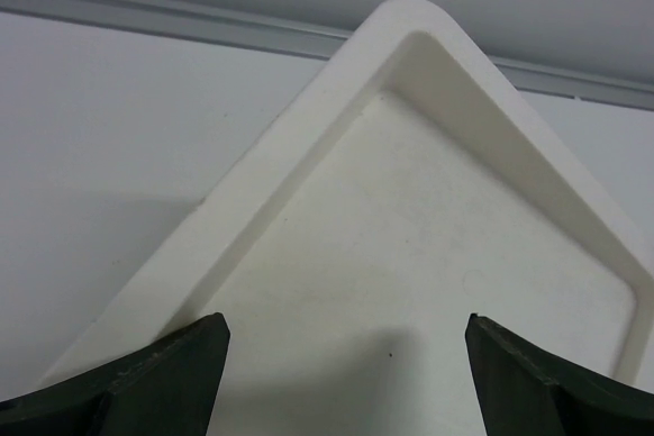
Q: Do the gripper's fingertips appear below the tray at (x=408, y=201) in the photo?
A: Yes.
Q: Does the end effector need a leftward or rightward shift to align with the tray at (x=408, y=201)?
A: For the tray at (x=408, y=201), it's right.
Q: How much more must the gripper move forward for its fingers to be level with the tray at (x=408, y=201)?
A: Approximately 0.055 metres.
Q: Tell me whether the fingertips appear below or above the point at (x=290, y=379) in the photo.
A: The fingertips appear above the point at (x=290, y=379) in the photo.
